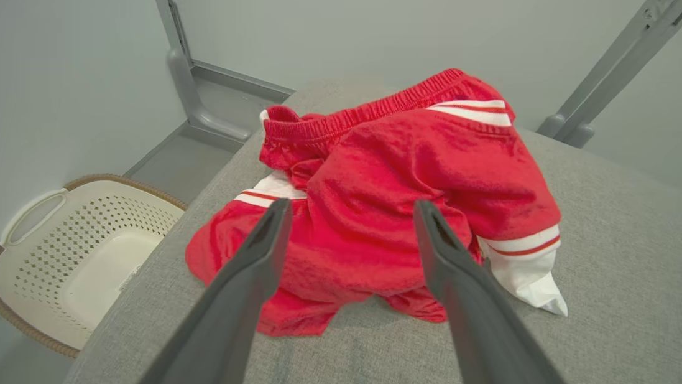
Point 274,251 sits 84 mm from the camera.
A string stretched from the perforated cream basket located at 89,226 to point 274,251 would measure 676 mm.
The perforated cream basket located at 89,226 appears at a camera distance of 572 mm.
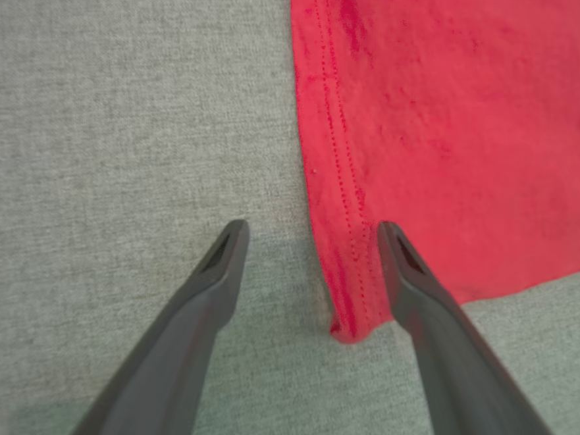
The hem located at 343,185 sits 119 mm from the camera.
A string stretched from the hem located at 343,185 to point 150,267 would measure 73 mm.
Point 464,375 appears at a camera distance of 60 mm.
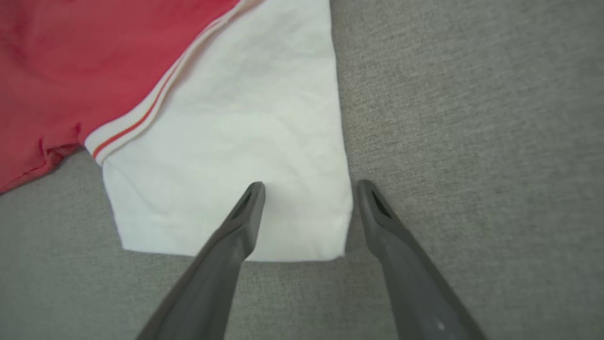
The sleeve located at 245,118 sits 114 mm from the camera.
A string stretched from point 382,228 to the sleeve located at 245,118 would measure 79 mm.
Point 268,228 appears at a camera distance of 106 mm.
